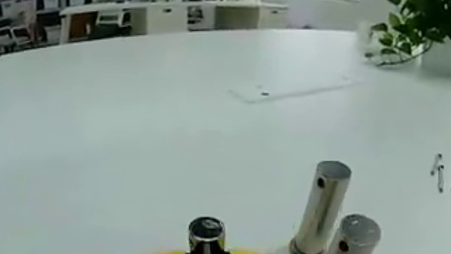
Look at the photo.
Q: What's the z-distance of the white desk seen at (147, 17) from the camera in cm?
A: 271.8 centimeters
